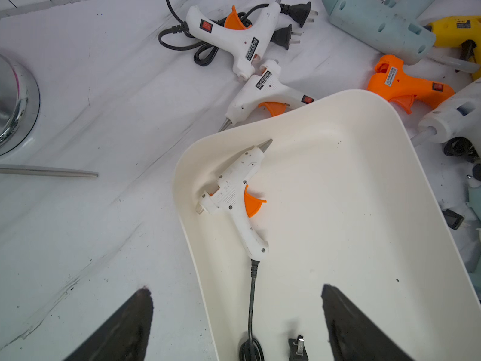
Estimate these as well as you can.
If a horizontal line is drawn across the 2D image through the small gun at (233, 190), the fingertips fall below it.
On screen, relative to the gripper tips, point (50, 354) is lower.
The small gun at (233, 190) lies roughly 0.160 m from the fingertips.
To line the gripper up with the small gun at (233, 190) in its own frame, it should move 0.004 m right and 0.035 m down.
